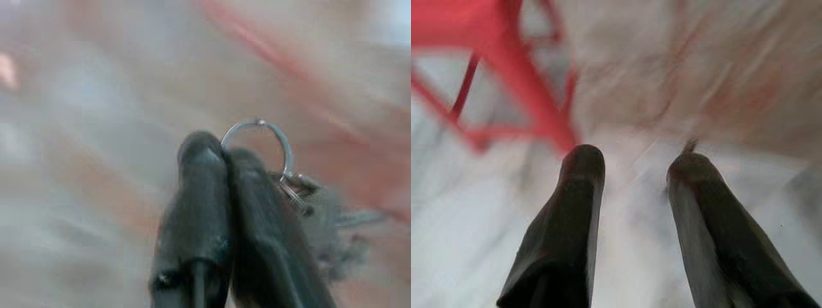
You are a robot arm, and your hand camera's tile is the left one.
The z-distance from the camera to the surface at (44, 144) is 193 millimetres.
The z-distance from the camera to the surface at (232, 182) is 66 millimetres.
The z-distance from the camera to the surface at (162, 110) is 185 millimetres.
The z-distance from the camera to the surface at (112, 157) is 200 millimetres.
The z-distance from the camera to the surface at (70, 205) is 215 millimetres.
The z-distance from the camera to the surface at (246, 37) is 167 millimetres.
